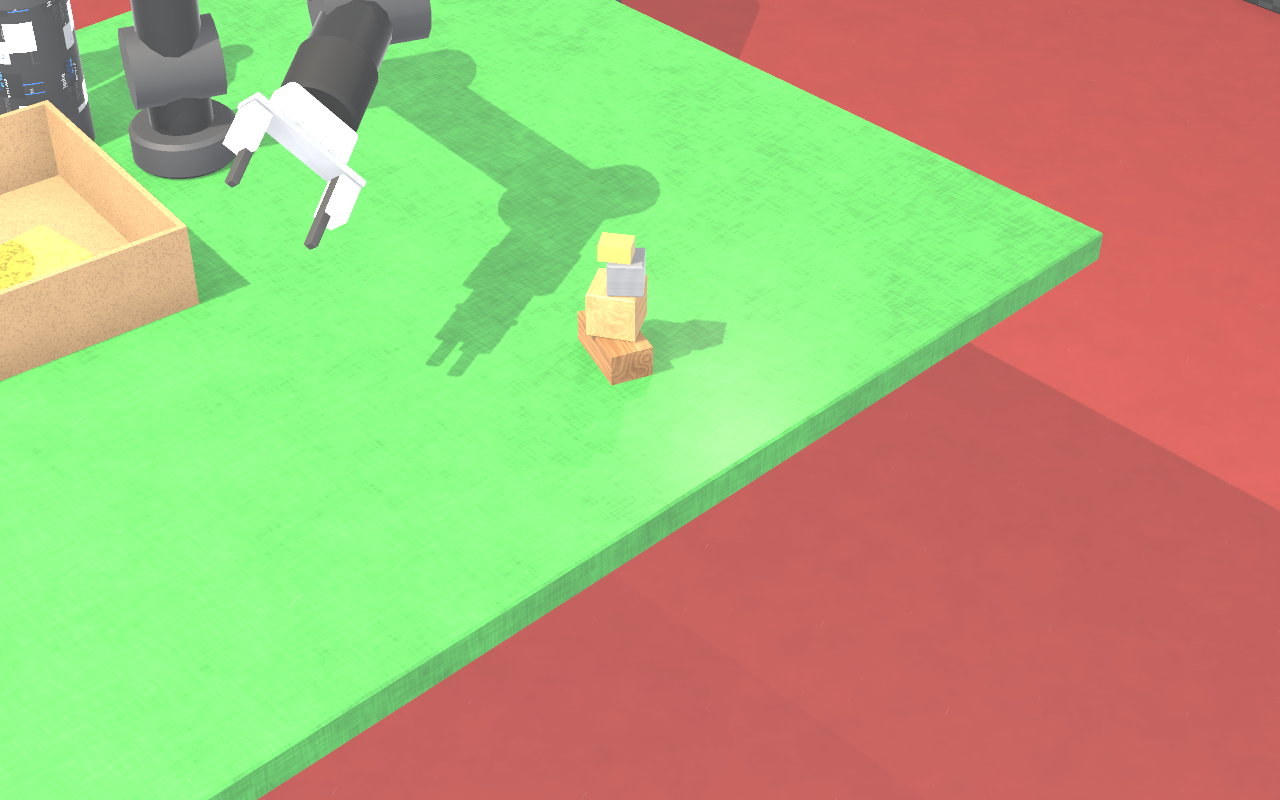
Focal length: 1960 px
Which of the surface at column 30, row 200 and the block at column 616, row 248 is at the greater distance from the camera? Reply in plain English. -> Between the surface at column 30, row 200 and the block at column 616, row 248, the object deeper in the scene is the surface at column 30, row 200.
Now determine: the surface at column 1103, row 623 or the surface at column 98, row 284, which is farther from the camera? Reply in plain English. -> Seen from the camera, of the surface at column 1103, row 623 and the surface at column 98, row 284 the further one is the surface at column 1103, row 623.
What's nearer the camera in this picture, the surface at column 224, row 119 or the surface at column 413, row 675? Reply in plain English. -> Looking at the surface at column 224, row 119 and the surface at column 413, row 675, what sits nearer the lens is the surface at column 413, row 675.
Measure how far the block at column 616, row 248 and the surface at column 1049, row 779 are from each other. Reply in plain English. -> The straight-line distance between the block at column 616, row 248 and the surface at column 1049, row 779 is 1.07 metres.
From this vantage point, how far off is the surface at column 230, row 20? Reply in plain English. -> The camera is separated from the surface at column 230, row 20 by 2.01 metres.
